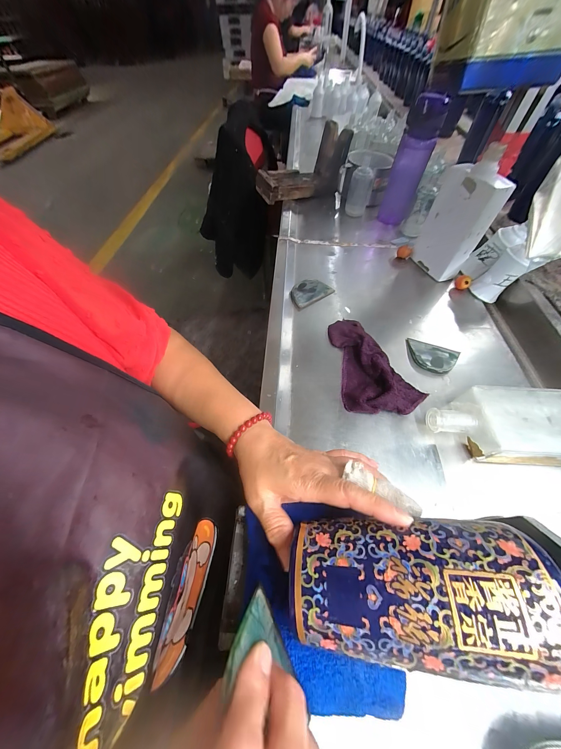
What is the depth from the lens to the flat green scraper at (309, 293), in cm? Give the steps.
Edge pixels: (292, 303), (327, 284)
Real size across the line of sight ≈ 7.9 cm
Size in the image = √((327 - 292)² + (303 - 284)²) = 40 px
Focal length ≈ 250 px
Distance from the camera = focal length · real size / size in the image = 250 · 7.9 / 40 = 49.4 cm
